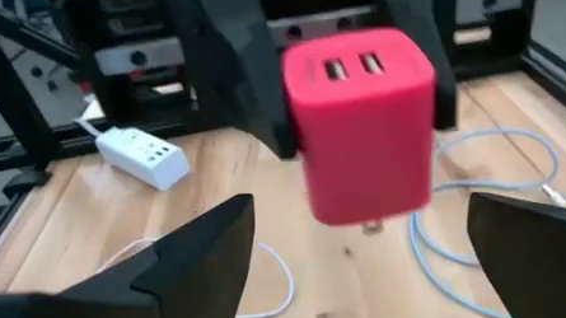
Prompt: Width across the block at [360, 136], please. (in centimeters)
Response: 3.1 centimeters

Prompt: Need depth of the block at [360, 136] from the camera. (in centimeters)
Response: 8.9 centimeters

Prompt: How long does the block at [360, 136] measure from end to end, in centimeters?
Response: 4.7 centimeters

